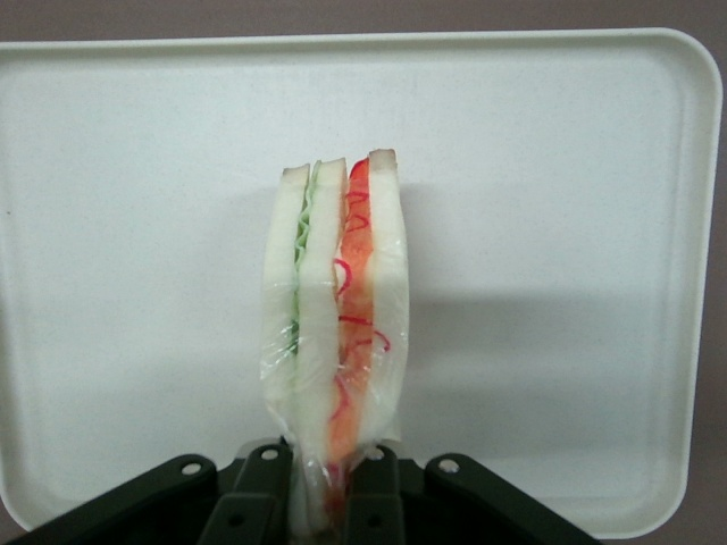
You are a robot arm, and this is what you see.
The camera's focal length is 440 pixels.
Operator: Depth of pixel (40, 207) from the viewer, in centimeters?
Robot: 23.3 cm
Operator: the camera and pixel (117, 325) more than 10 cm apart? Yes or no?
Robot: yes
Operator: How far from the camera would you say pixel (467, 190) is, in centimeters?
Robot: 22.8 cm
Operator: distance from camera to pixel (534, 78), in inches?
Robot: 8.7 in
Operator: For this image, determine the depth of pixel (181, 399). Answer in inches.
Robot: 9.7 in
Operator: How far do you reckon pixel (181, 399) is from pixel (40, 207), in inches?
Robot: 5.0 in
